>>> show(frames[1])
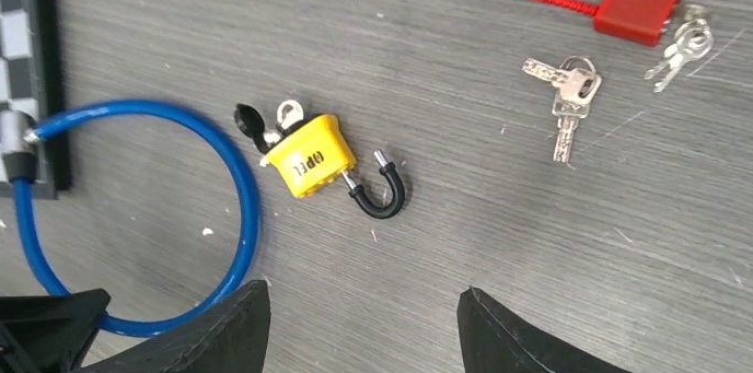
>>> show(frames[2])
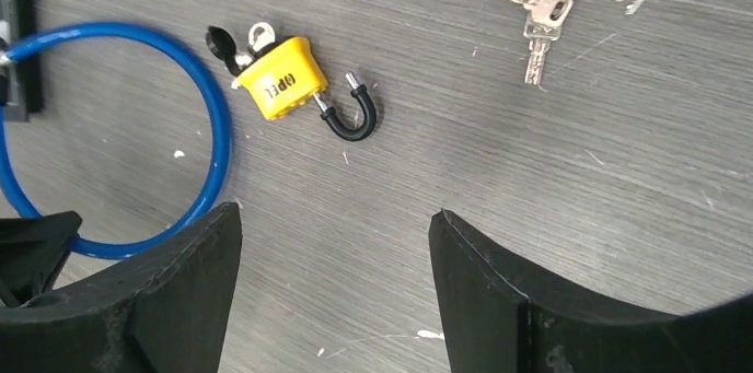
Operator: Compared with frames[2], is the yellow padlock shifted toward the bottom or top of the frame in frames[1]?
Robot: bottom
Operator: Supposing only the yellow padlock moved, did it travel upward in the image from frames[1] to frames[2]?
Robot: yes
